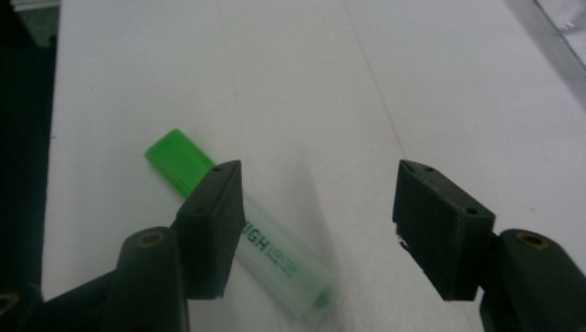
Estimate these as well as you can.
How far do you reckon the highlighter at (277, 252) is from pixel (487, 65)?
A) 20 centimetres B) 51 centimetres C) 82 centimetres D) 32 centimetres
A) 20 centimetres

Which is farther away in this picture, the highlighter at (277, 252) or pixel (487, 65)?
A) the highlighter at (277, 252) B) pixel (487, 65)
B) pixel (487, 65)

Between pixel (350, 18) and pixel (131, 74), which is at greater depth?
A) pixel (131, 74) B) pixel (350, 18)
B) pixel (350, 18)

